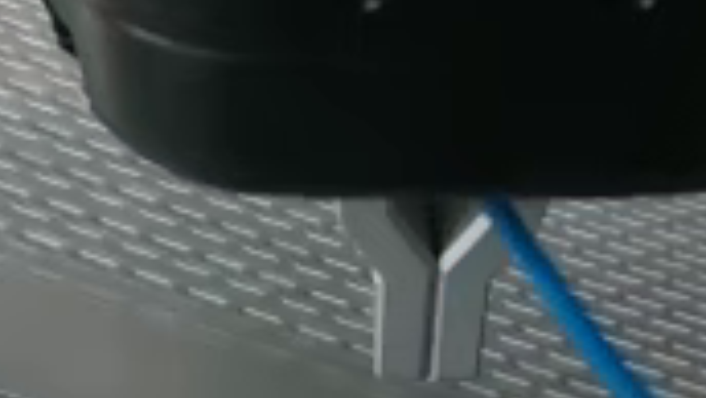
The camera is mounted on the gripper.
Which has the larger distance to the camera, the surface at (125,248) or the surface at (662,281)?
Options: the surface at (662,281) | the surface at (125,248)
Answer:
the surface at (662,281)
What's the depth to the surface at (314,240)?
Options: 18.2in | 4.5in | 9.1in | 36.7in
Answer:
18.2in
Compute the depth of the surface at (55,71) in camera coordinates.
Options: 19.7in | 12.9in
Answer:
19.7in
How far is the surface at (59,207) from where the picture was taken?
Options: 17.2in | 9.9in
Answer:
17.2in
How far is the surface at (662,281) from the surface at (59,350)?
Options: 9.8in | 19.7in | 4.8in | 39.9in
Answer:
9.8in
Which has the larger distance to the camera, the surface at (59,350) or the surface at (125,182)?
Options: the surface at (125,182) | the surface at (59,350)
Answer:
the surface at (125,182)
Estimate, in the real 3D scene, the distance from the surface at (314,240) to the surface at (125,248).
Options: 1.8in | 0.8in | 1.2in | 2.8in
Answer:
2.8in
